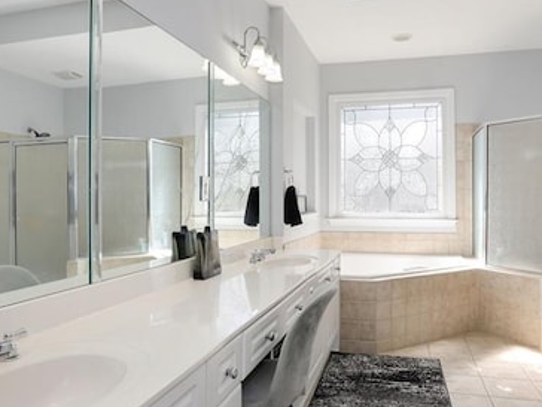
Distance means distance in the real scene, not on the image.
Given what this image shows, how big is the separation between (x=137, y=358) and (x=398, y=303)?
2.68 meters

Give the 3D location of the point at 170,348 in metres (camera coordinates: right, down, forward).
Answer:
(-0.25, 0.37, 1.15)

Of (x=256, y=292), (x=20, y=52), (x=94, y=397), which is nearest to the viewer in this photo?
(x=94, y=397)

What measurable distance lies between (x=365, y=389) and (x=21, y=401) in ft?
6.91

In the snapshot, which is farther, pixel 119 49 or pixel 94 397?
pixel 119 49

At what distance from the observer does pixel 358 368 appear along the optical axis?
2991mm

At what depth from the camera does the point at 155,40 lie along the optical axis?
1.89 m

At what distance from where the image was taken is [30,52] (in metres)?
1.32

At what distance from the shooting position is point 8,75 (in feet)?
4.09

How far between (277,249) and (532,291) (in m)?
1.97

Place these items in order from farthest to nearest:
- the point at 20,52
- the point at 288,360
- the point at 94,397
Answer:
the point at 288,360 → the point at 20,52 → the point at 94,397

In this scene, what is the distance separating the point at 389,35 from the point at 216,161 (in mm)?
2276

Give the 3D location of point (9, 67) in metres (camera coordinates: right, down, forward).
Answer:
(-0.71, -0.37, 1.25)

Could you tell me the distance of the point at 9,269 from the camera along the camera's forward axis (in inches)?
48.4

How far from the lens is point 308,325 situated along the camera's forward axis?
1.59 m

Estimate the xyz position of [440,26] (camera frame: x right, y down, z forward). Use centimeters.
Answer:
(140, -146, 370)

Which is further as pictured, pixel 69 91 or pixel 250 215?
pixel 250 215

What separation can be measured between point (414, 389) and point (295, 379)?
1.40 meters

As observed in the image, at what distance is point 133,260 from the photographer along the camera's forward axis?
1.80 metres

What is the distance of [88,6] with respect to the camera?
151cm

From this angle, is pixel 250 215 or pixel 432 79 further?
pixel 432 79

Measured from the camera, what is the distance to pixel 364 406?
8.09 ft

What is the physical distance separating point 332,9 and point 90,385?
310 cm
